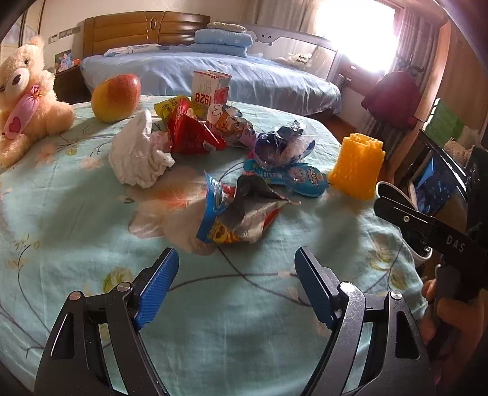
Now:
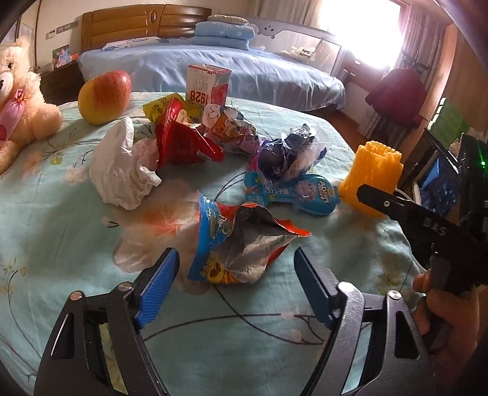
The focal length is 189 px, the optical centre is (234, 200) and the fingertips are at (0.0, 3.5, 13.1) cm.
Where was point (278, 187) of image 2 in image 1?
[272, 171]
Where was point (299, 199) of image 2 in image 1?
[291, 181]
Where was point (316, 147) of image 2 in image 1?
[305, 139]
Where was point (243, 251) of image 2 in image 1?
[243, 218]
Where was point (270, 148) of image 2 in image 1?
[264, 137]
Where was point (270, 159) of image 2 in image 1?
[264, 146]
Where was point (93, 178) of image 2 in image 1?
[112, 162]
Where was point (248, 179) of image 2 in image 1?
[246, 165]
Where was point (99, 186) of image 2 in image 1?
[119, 167]
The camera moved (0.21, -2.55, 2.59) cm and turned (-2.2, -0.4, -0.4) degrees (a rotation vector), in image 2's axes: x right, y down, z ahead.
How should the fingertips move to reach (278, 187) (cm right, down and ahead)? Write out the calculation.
Match in image 1: (272, 171)
Lens distortion: small
With the camera's turn undone = (272, 171) rotated by (2.2, 0.4, 0.4) degrees = (274, 164)
Shift in y = 164 - 187 = -23 px
Pixels from centre = 164 - 200 = -36 px
Depth = (focal length × move down - pixels from centre × move ahead) / shift = (189 × (-2.55) - (-36) × 2.59) / (-23) = (-481.95 - (-93.24)) / (-23) = -388.71 / (-23) = 16.9 cm
Right of the camera = (x - centre x) × depth / focal length = (278 - 234) × 16.9 / 189 = 3.9 cm
Down from the camera = (y - centre y) × depth / focal length = (187 - 200) × 16.9 / 189 = -1.2 cm
From the fingertips = (right, down, depth) - fingertips = (3.9, -1.2, 16.9) - (0.0, 3.5, 13.1) = (3.9, -4.7, 3.8) cm
Between the fingers? no
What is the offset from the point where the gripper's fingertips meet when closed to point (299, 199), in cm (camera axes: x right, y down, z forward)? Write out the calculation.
Match in image 1: (291, 181)
Lens distortion: small
With the camera's turn undone = (291, 181) rotated by (2.2, 0.4, 0.4) degrees = (293, 174)
Shift in y = 174 - 199 = -25 px
Pixels from centre = 174 - 200 = -26 px
Depth = (focal length × move down - pixels from centre × move ahead) / shift = (189 × (-2.55) - (-26) × 2.59) / (-25) = (-481.95 - (-67.34)) / (-25) = -414.61 / (-25) = 16.6 cm
Right of the camera ≈ 5.9 cm
Down from the camera ≈ -0.1 cm
From the fingertips = (right, down, depth) - fingertips = (5.9, -0.1, 16.6) - (0.0, 3.5, 13.1) = (5.9, -3.6, 3.5) cm
Between the fingers? no
